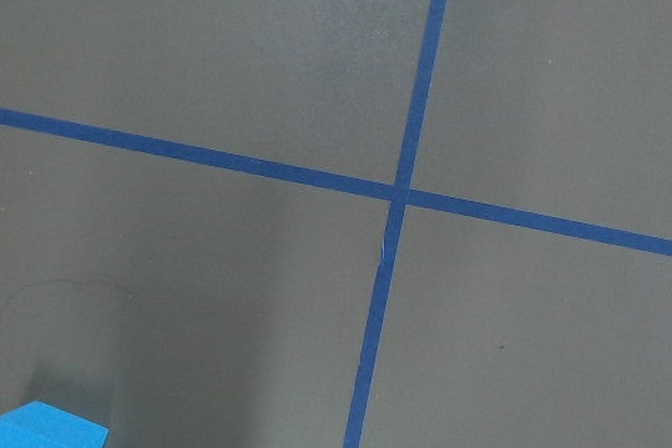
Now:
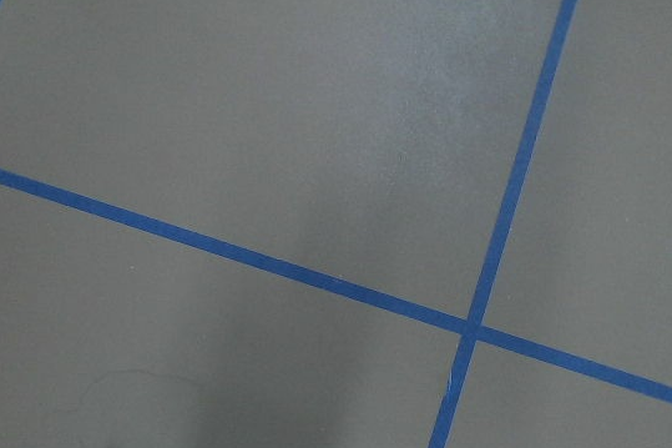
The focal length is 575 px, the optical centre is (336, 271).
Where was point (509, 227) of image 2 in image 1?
[428, 83]
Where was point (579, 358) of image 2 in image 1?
[510, 210]
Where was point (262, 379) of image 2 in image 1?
[189, 272]
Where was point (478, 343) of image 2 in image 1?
[408, 208]
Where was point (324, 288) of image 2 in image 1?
[242, 170]
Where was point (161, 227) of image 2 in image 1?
[56, 125]
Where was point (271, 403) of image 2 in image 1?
[202, 295]
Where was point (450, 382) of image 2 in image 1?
[383, 250]
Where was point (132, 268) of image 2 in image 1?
[31, 173]
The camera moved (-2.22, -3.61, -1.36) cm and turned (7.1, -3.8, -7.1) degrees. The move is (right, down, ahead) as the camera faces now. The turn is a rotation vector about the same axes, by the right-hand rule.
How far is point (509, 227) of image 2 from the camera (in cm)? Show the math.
In image 1: (428, 83)
Lens distortion: small
Without the rotation = (428, 83) rotated by (-7.1, 3.8, 7.1) degrees = (482, 172)
Disparity in y = 172 − 227 = -55 px
Pixels from centre = 172 − 271 = -99 px
Depth = (focal length × move down − pixels from centre × move ahead) ÷ disparity = (575 × (-3.61) − (-99) × (-1.36)) ÷ (-55) = (-2075.75 − 134.64) ÷ (-55) = -2210.39 ÷ (-55) = 40.2 cm
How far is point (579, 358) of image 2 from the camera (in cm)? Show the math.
In image 1: (510, 210)
Lens distortion: small
Without the rotation = (510, 210) rotated by (-7.1, 3.8, 7.1) degrees = (554, 306)
Disparity in y = 306 − 358 = -52 px
Pixels from centre = 306 − 271 = 35 px
Depth = (focal length × move down − pixels from centre × move ahead) ÷ disparity = (575 × (-3.61) − 35 × (-1.36)) ÷ (-52) = (-2075.75 − (-47.6)) ÷ (-52) = -2028.15 ÷ (-52) = 39.0 cm
